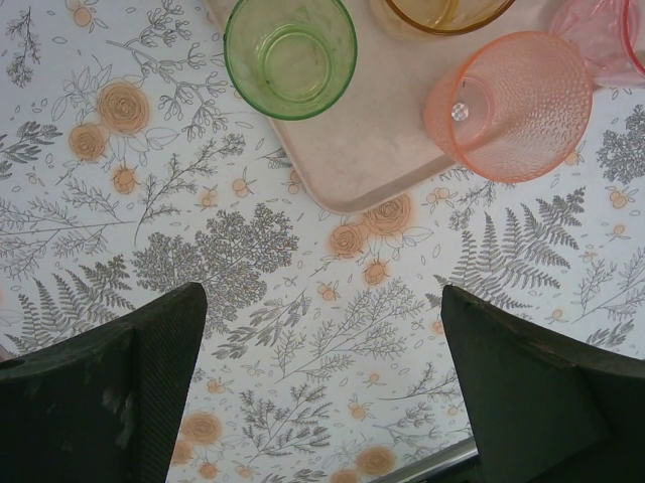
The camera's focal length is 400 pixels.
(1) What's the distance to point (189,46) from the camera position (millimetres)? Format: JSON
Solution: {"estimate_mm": 288}
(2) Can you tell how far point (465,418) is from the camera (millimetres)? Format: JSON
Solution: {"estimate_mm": 392}
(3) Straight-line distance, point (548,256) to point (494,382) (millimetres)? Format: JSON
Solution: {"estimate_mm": 287}
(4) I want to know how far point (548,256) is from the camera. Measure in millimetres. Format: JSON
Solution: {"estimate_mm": 341}
